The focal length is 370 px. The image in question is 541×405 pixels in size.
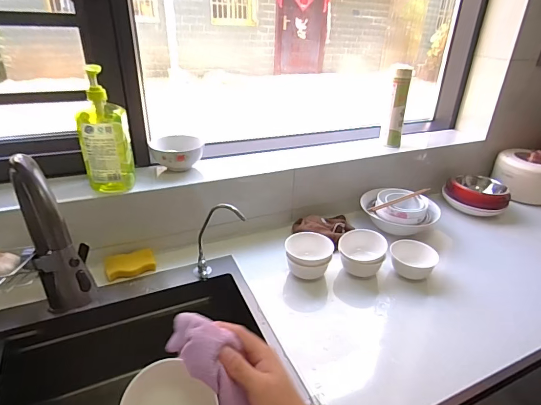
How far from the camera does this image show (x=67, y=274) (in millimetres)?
551

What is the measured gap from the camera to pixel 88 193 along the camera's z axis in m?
0.860

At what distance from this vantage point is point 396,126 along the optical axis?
3.927 ft

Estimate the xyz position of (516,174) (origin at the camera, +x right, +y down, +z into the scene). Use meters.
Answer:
(0.930, -0.106, 1.336)

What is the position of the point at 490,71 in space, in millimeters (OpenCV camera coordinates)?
(814, -483, 1312)

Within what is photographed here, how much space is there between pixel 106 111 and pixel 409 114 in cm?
133.7

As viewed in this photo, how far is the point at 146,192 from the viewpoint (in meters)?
0.892

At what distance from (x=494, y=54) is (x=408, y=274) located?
0.939 meters

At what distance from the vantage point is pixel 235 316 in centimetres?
89.3

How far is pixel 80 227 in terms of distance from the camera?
33.43 inches

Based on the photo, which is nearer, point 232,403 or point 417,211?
point 232,403

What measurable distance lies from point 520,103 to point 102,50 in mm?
1489

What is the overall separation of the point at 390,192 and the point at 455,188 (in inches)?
12.13

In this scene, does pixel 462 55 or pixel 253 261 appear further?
pixel 462 55

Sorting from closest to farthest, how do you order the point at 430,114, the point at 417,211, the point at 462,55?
the point at 417,211 → the point at 462,55 → the point at 430,114

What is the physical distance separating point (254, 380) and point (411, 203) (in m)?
0.839

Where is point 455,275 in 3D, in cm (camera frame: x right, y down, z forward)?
(92.3, 36.8, 177.6)

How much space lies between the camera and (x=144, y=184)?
90.8cm

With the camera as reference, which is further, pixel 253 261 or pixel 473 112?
pixel 473 112

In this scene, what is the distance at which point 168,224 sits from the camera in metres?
0.905

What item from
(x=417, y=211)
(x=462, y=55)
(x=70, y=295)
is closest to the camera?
(x=70, y=295)

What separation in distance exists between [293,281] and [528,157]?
1137 millimetres

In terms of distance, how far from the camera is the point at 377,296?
36.65 inches
